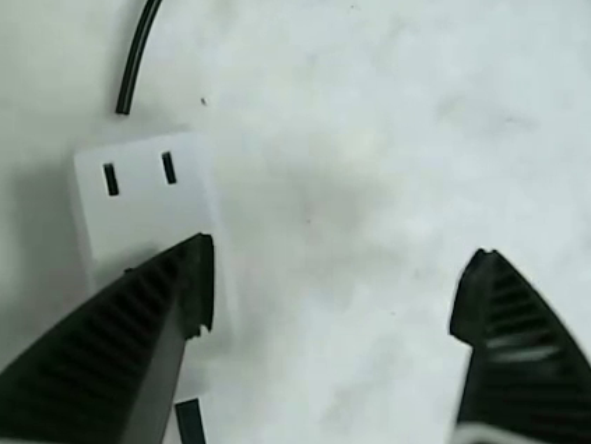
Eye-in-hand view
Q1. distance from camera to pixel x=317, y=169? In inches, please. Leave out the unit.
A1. 6.4

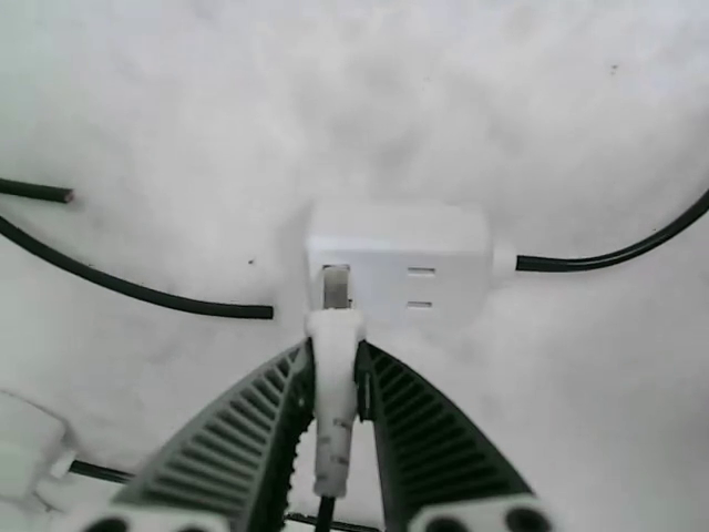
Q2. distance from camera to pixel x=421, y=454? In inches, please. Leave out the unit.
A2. 3.5

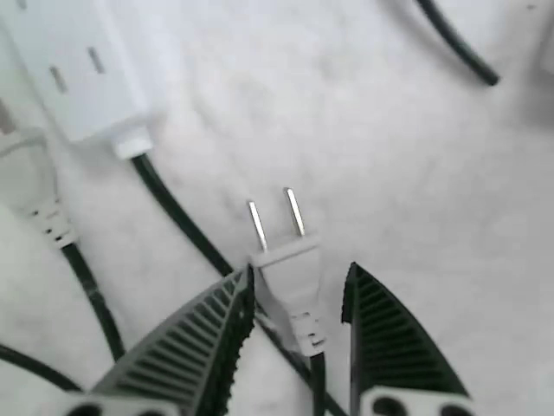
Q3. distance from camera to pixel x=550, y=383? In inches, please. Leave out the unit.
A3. 5.3

